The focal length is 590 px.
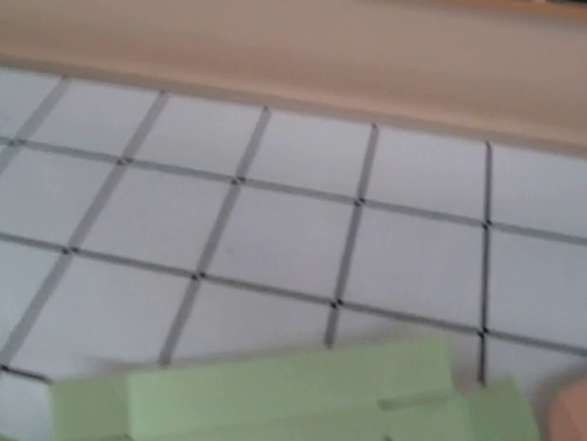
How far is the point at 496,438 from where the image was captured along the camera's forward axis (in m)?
0.337

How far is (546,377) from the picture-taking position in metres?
0.367

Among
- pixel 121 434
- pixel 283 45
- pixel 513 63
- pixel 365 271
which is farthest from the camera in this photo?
pixel 283 45

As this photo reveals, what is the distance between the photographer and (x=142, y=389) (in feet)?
1.165

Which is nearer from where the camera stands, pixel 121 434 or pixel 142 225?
pixel 121 434

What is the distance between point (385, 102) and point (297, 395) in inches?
11.97

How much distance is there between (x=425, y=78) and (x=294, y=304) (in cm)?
25.4

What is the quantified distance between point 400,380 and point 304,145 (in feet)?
0.756

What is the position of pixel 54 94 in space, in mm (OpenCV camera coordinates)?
(-224, -118, 557)

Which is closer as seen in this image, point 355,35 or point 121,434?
point 121,434

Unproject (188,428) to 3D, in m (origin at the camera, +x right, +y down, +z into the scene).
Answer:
(-0.062, 0.123, 0.339)

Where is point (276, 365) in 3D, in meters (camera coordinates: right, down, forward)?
(-0.011, 0.092, 0.369)

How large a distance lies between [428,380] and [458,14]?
298mm

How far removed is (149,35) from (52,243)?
0.237m

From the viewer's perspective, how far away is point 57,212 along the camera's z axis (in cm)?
45.6

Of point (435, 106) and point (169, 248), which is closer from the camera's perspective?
point (169, 248)

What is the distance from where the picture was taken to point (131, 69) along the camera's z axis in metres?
0.585

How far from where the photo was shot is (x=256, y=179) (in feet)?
1.588

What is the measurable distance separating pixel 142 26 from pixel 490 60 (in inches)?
12.48

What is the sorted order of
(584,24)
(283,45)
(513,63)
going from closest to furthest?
(584,24), (513,63), (283,45)

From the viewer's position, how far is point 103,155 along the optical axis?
0.501m

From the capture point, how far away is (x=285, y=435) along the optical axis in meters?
0.338

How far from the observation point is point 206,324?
1.277 ft
